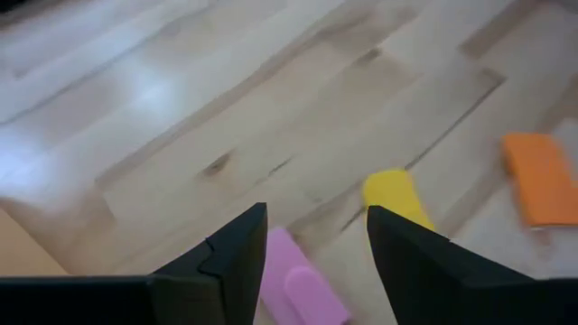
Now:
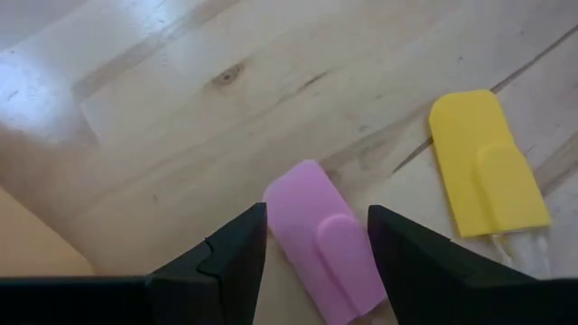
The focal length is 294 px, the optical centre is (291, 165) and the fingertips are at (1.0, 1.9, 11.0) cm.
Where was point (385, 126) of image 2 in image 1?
[332, 198]
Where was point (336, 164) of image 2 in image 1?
[298, 229]
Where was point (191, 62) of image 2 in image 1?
[188, 155]
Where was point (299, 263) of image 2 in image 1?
[271, 303]
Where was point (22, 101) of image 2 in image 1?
[54, 192]
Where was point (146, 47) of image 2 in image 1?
[155, 144]
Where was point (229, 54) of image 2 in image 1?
[220, 146]
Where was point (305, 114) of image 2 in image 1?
[273, 192]
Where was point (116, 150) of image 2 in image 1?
[129, 226]
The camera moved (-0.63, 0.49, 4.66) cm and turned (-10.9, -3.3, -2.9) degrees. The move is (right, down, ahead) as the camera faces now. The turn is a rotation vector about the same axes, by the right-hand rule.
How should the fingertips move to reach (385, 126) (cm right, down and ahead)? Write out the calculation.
Same point in image 1: (332, 198)
Lens distortion: small
Corrected for the turn = (332, 198) rotated by (10.9, 3.3, 2.9) degrees = (349, 144)
Disparity in x = 349 − 385 = -36 px
Pixels from centre = 349 − 291 = 58 px
Depth = (focal length × move right − pixels from centre × move ahead) ÷ disparity = (294 × (-0.63) − 58 × 4.66) ÷ (-36) = (-185.22 − 270.28) ÷ (-36) = -455.5 ÷ (-36) = 12.7 cm
Right of the camera = (x − centre x) × depth ÷ focal length = (385 − 291) × 12.7 ÷ 294 = 4.1 cm
Down from the camera = (y − centre y) × depth ÷ focal length = (126 − 165) × 12.7 ÷ 294 = -1.7 cm
From the fingertips = (right, down, depth) − fingertips = (4.1, -1.7, 12.7) − (1.0, 1.9, 11.0) = (3.1, -3.6, 1.7) cm
Between the fingers? no
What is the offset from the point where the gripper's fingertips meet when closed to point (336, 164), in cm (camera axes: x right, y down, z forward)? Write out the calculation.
Same point in image 1: (298, 229)
Lens distortion: small
Corrected for the turn = (298, 229) rotated by (10.9, 3.3, 2.9) degrees = (313, 173)
Disparity in x = 313 − 336 = -23 px
Pixels from centre = 313 − 291 = 22 px
Depth = (focal length × move right − pixels from centre × move ahead) ÷ disparity = (294 × (-0.63) − 22 × 4.66) ÷ (-23) = (-185.22 − 102.52) ÷ (-23) = -287.74 ÷ (-23) = 12.5 cm
Right of the camera = (x − centre x) × depth ÷ focal length = (336 − 291) × 12.5 ÷ 294 = 1.9 cm
Down from the camera = (y − centre y) × depth ÷ focal length = (164 − 165) × 12.5 ÷ 294 = 0.0 cm
From the fingertips = (right, down, depth) − fingertips = (1.9, 0.0, 12.5) − (1.0, 1.9, 11.0) = (0.9, -1.9, 1.5) cm
Between the fingers? no
